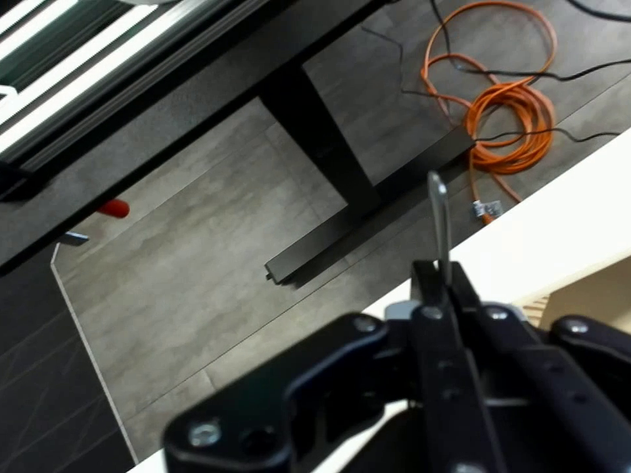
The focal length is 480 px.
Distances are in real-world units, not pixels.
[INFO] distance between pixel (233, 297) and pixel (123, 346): 0.35 metres
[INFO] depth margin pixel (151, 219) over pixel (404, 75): 0.19 metres
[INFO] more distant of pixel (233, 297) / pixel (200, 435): Pixel (233, 297)
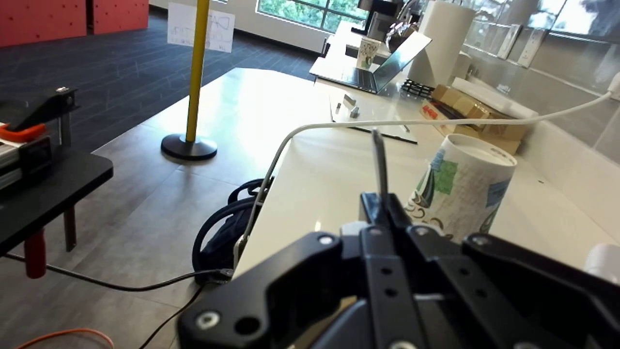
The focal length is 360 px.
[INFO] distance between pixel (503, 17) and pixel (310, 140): 0.99 metres
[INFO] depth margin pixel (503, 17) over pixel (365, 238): 1.10 metres
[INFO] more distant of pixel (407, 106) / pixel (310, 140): Pixel (407, 106)
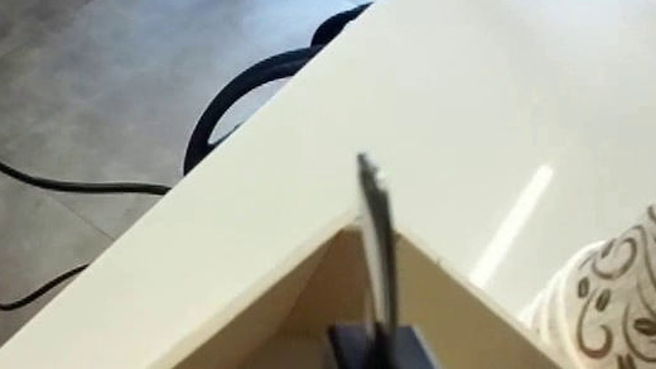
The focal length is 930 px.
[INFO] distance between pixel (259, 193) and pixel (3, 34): 1.36 metres
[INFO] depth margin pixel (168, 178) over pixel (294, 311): 1.20 metres
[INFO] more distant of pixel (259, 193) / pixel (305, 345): Pixel (259, 193)
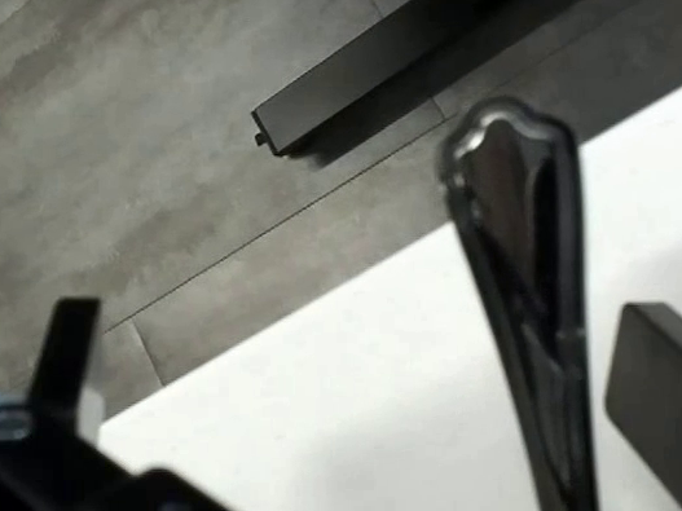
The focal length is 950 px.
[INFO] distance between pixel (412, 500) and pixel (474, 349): 0.03 metres
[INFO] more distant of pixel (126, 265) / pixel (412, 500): Pixel (126, 265)
